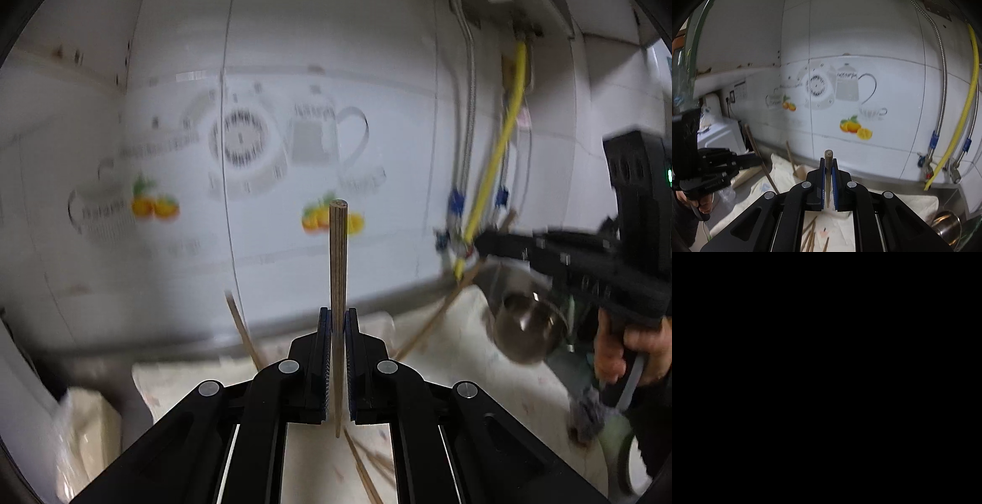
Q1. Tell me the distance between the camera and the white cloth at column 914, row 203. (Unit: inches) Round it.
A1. 11 in

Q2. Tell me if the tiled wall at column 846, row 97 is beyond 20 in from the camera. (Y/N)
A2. N

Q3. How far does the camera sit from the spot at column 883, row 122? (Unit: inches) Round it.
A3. 12 in

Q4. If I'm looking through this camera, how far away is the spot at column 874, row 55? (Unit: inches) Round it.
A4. 9 in

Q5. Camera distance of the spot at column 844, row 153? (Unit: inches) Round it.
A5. 15 in

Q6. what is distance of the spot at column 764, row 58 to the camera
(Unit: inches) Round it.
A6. 11 in

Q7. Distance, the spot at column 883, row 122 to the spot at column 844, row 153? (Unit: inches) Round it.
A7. 7 in

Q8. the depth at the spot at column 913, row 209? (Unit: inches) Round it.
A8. 11 in

